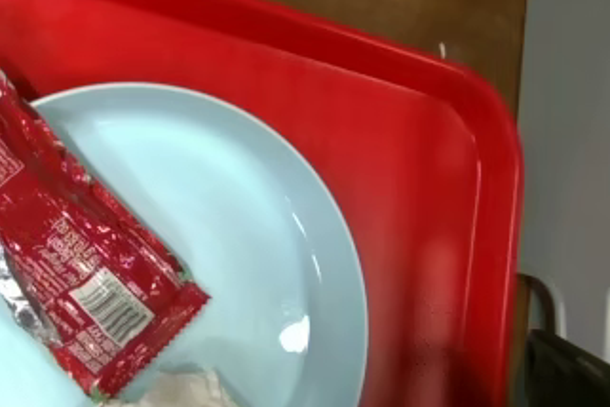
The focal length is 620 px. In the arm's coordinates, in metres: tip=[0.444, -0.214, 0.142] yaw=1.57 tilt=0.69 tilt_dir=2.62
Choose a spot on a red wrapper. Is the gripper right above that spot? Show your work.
Red wrapper: at (116, 295)
Spot straight below the gripper: (78, 285)
Error right in the image ≈ 0.013 m
Error up in the image ≈ -0.004 m
Image right, in the arm's axes = (cos(yaw), sin(yaw)) = (cos(1.57), sin(1.57)) = (0.001, 1.000)
Image up, in the arm's axes = (-sin(yaw), cos(yaw)) = (-1.000, 0.001)
Move = error right × image right + error up × image up = 0.013 × (0.001, 1.000) + (-0.004) × (-1.000, 0.001) = (0.004, 0.013) m
New position = tip + move = (0.444, -0.214) + (0.004, 0.013) = (0.448, -0.201) m
Distance to move = √(0.004² + 0.013²) = 0.014 m
Lined up (within 0.02 m)? 0.014 < 0.02, so yes
